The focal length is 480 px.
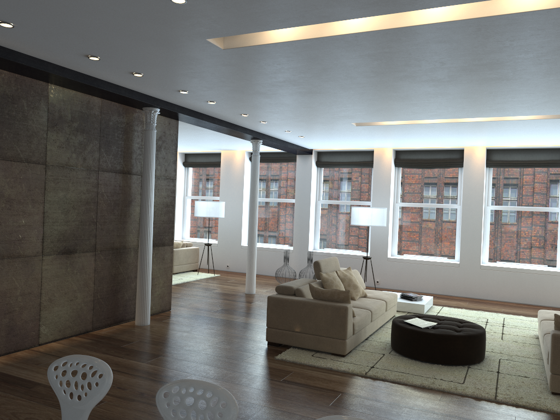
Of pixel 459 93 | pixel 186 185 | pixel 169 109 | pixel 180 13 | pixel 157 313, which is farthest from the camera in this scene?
pixel 186 185

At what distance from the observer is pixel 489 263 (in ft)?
32.2

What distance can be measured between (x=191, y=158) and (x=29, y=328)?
820 centimetres

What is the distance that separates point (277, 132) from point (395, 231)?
369 cm

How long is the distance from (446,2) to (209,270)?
9.81 meters

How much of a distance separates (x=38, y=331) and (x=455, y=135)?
22.7ft

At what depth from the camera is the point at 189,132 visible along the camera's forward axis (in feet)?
30.0

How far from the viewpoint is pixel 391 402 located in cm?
419

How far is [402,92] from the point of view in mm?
5485

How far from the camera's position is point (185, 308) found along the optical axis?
7.59m

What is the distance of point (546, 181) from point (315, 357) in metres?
6.68

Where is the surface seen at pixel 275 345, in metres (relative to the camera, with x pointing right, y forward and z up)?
(-0.05, 5.72, -1.60)

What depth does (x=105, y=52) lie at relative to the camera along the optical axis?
4461mm

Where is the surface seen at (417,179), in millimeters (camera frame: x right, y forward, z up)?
(2974, 10488, 668)

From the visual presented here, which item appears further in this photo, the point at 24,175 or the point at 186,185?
the point at 186,185

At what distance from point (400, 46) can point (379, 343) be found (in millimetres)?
3605

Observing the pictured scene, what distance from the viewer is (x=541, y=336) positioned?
5.66m

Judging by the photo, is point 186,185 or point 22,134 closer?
point 22,134

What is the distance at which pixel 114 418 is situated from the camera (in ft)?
12.0

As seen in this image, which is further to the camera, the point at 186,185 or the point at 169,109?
the point at 186,185

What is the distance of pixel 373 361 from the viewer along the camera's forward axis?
17.0 ft

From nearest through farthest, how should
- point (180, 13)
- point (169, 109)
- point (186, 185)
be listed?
point (180, 13), point (169, 109), point (186, 185)

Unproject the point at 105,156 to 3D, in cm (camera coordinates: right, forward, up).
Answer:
(-220, 612, 68)
